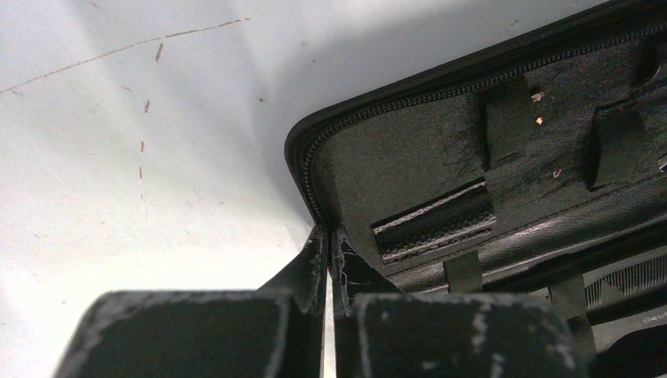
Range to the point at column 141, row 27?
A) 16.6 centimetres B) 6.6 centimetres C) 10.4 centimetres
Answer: C
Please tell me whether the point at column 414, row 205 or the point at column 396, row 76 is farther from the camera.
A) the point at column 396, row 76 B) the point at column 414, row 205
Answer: B
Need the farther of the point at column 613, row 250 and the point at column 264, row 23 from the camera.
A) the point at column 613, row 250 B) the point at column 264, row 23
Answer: A
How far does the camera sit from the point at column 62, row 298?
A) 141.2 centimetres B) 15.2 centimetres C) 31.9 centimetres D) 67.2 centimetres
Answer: B
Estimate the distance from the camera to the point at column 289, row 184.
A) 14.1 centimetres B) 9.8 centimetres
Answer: A
